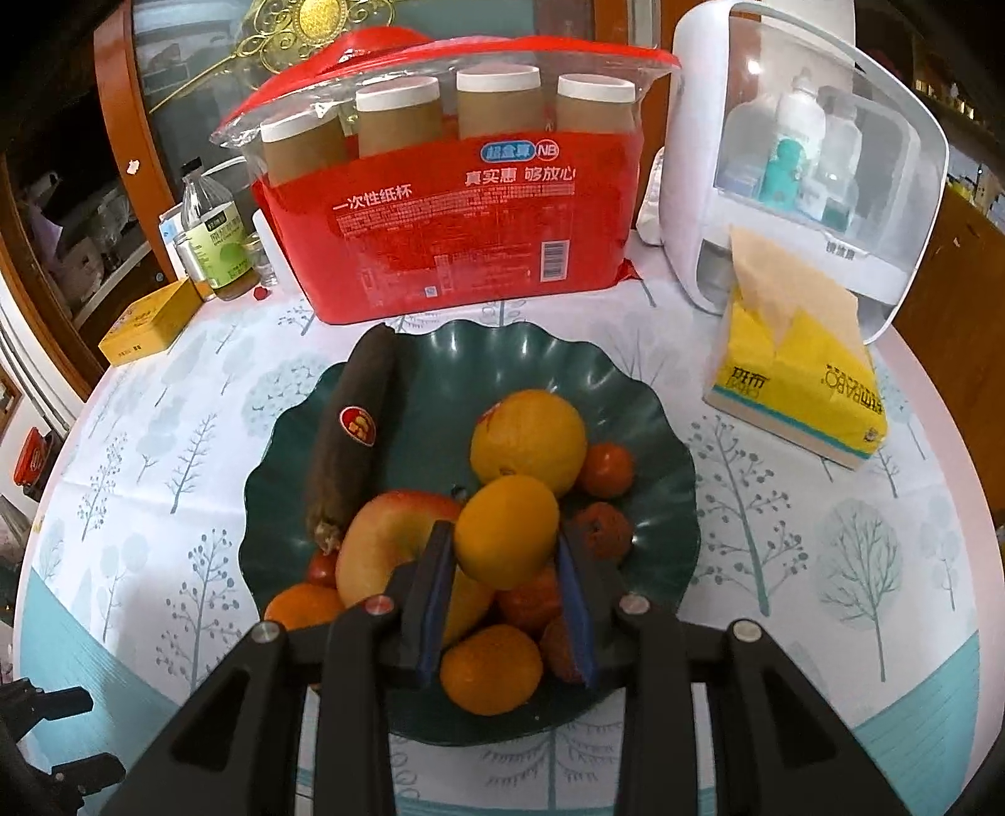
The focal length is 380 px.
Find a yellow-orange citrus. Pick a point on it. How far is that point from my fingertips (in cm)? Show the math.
Where the fingertips would meet: pixel (506, 537), depth ≈ 12.9 cm
Yellow-orange citrus: pixel (527, 439), depth ≈ 16.6 cm
Ahead = object depth - fingertip depth = 16.6 - 12.9 = 3.7 cm
Right of the fingertips ≈ 0.9 cm
Down from the fingertips ≈ -3.3 cm
Distance = √(ahead² + right² + down²) = √(3.7² + 0.9² + (-3.3)²) = 5.0 cm
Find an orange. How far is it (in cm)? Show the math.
Location: (505, 531)
Edges: (481, 583), (533, 478)
Size in the image = √((533 - 481)² + (583 - 478)²) = 117 px
True size ≈ 3.5 cm
Depth = focal length · true size / size in the image = 380 · 3.5 / 117 = 11.4 cm
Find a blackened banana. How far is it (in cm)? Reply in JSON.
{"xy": [352, 439], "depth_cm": 19.6}
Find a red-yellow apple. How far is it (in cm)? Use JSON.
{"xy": [376, 539], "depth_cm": 12.7}
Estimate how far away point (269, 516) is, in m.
0.182
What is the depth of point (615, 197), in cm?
23.7
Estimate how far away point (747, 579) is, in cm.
16.4
